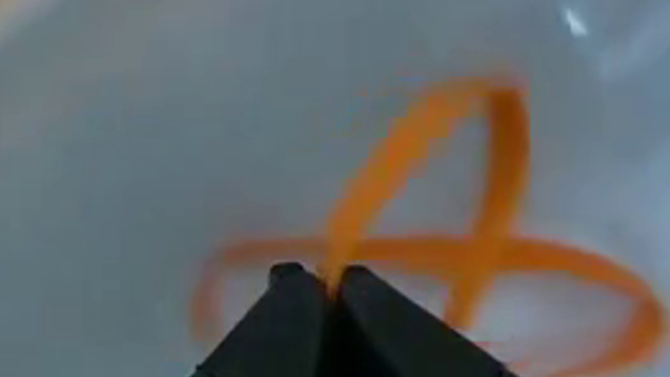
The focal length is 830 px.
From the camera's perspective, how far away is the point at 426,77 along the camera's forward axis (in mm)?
141

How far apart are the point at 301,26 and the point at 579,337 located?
7.3 cm

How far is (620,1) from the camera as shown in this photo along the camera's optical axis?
0.455 ft

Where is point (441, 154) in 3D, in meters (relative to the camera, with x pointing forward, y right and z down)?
(0.144, 0.018, -0.006)

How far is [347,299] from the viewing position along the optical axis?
0.094 metres

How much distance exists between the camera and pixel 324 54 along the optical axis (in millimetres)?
140

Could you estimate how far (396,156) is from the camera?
0.471 ft

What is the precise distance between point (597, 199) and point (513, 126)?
0.019 metres

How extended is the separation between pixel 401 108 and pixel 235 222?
0.115 feet

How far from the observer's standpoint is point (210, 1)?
0.138 meters

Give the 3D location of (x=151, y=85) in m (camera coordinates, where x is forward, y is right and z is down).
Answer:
(0.141, -0.032, -0.018)

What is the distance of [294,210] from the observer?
0.477 feet

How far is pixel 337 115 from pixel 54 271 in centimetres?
5.9

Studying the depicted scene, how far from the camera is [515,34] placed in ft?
0.457
